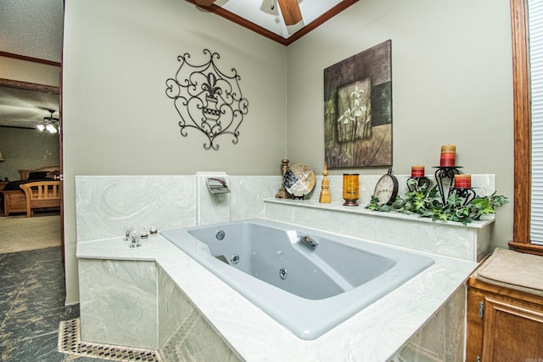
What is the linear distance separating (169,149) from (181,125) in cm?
23

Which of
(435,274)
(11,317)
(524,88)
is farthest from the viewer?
(11,317)

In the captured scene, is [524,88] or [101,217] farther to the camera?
[101,217]

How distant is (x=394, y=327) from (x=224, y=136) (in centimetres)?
193

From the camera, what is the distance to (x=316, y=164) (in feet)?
7.57

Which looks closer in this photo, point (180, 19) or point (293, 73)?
point (180, 19)

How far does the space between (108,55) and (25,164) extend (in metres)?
9.13

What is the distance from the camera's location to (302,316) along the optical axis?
0.67m

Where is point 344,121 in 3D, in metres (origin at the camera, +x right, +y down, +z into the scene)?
(0.63, -0.51, 2.02)

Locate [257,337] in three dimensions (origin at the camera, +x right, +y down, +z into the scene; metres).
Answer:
(-0.04, 0.40, 0.59)

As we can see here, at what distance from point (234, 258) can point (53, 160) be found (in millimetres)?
9393

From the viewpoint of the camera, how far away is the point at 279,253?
1.76 metres

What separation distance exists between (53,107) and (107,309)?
6161 mm

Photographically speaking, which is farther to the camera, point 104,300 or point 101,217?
point 101,217

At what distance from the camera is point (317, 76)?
230cm

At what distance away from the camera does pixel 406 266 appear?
41.4 inches

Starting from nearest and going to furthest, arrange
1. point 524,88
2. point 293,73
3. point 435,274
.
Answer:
point 435,274
point 524,88
point 293,73

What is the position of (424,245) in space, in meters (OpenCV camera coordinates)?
(0.84, 0.35, 1.28)

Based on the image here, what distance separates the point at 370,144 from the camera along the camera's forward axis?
72.6 inches

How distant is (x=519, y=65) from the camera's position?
3.94ft

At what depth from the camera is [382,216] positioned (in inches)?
56.7

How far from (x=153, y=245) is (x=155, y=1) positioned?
187 centimetres

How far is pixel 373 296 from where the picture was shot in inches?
30.7
